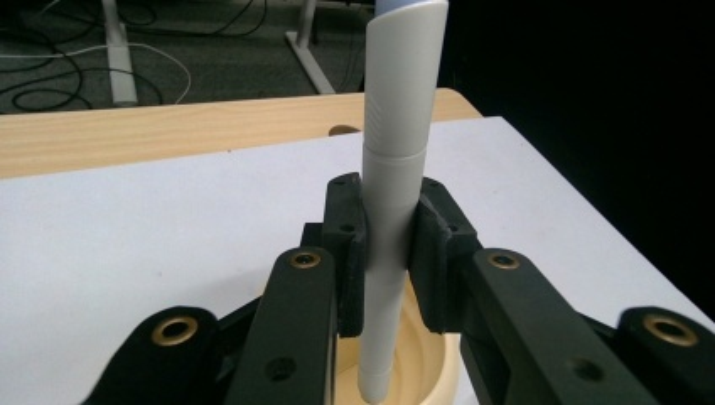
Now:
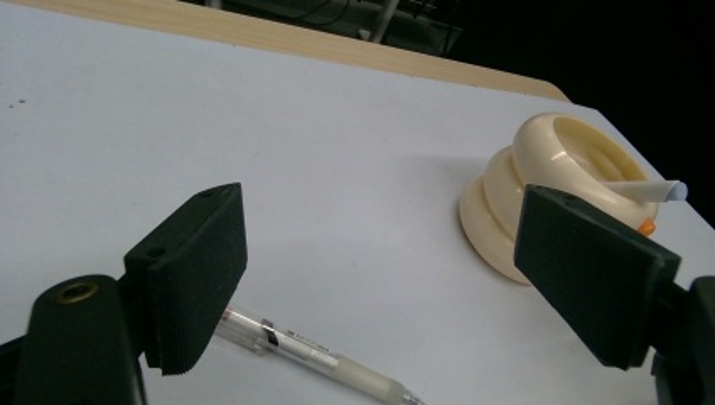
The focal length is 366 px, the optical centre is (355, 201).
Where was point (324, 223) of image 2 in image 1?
out of view
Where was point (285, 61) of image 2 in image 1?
[19, 192]
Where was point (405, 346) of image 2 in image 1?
out of view
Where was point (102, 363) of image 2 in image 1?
on the gripper
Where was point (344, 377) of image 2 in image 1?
out of view
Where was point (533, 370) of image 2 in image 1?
out of view
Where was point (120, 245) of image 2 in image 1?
out of view
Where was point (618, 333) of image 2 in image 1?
on the gripper
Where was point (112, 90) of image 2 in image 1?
out of view
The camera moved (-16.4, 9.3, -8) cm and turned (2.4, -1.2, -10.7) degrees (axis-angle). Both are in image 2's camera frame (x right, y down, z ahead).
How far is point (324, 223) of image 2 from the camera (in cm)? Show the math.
Same point in image 1: out of view, so can't triangulate
Estimated depth ≈ 24.5 cm
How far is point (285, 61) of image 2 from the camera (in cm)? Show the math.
Same point in image 1: (19, 192)
Lens distortion: small
With the camera's turn undone = (19, 192) rotated by (-2.4, 1.2, 10.7) degrees = (40, 147)
Shift in x = 40 - 285 = -245 px
Pixels from centre = 40 - 355 = -315 px
Depth = (focal length · move right - pixels from centre · move ahead) / shift = (366 · (-16.4) - (-315) · (-8)) / (-245) = (-6002.4 - 2520) / (-245) = -8522.4 / (-245) = 34.8 cm
